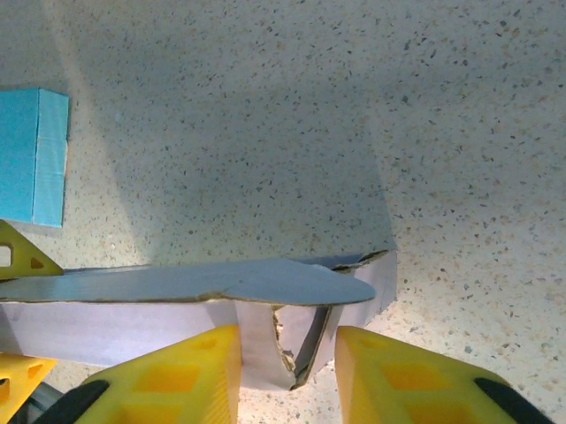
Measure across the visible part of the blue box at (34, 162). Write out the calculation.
Physical size ≈ 12.8 cm
Endpoints: (34, 88), (34, 223)
Apparent size = 223 - 88 = 135 px
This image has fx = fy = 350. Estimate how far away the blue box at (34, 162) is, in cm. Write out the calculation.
Distance = focal length * physical size / apparent size = 350 * 12.8 / 135 = 33.2 cm
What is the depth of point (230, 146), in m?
0.258
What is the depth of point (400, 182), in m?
0.203
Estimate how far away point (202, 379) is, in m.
0.065
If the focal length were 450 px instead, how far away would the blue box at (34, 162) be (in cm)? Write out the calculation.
Distance = focal length * physical size / apparent size = 450 * 12.8 / 135 = 42.7 cm
